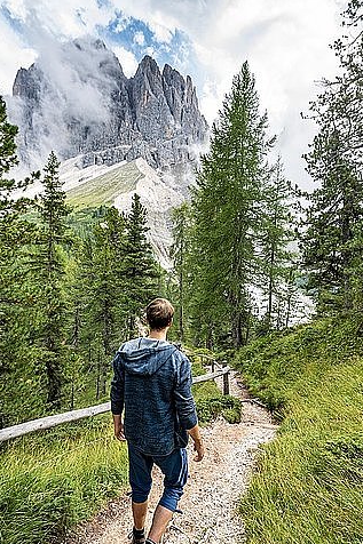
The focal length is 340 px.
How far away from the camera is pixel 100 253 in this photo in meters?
23.5

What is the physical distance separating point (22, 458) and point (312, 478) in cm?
380

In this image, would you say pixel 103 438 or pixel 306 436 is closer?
pixel 306 436

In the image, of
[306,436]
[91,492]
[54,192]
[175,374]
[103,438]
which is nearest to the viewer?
[175,374]

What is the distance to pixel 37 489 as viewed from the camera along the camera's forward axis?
3.66 m

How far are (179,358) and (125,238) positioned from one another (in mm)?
20224

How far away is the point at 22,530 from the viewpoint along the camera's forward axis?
3.20 meters

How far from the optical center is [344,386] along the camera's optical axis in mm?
7535

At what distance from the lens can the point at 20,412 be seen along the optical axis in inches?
428

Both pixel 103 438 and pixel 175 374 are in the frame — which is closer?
pixel 175 374

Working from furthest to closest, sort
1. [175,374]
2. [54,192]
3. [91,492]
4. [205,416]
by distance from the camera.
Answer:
[54,192] → [205,416] → [91,492] → [175,374]

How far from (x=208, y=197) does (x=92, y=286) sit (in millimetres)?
9978

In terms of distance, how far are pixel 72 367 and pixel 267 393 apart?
9.93 m

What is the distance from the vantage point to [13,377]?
10.9m

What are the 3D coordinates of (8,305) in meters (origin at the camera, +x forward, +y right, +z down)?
(11.48, -5.80, 1.13)

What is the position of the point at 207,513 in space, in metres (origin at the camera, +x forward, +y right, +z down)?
(4.22, 0.33, 3.00)

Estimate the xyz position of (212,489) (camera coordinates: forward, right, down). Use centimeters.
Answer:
(484, 44, 311)

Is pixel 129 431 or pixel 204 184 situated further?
pixel 204 184

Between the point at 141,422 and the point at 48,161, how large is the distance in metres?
18.0

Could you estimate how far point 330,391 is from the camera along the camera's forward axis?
7.72m

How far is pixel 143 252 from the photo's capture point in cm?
2259

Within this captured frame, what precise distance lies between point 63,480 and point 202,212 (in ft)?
55.6

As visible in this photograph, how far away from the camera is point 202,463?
588 centimetres
